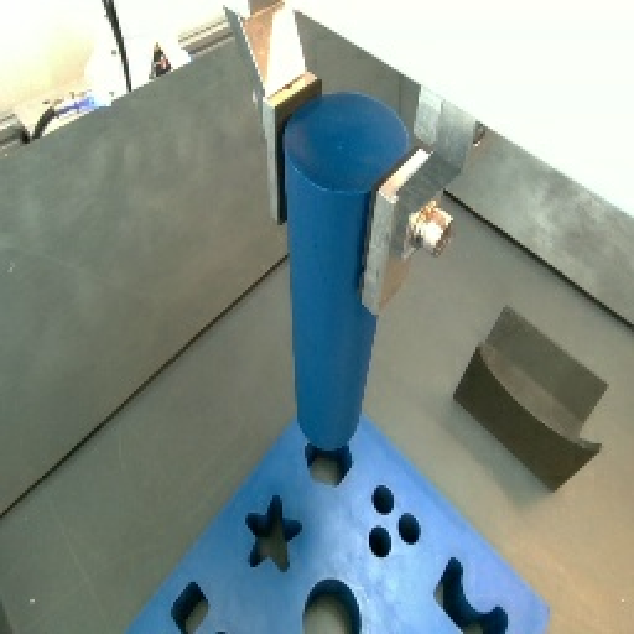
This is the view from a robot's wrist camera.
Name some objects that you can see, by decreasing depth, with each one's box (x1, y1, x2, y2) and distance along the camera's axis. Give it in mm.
1. dark gray curved block: [453, 307, 607, 490], 448 mm
2. blue board with holes: [129, 419, 547, 634], 323 mm

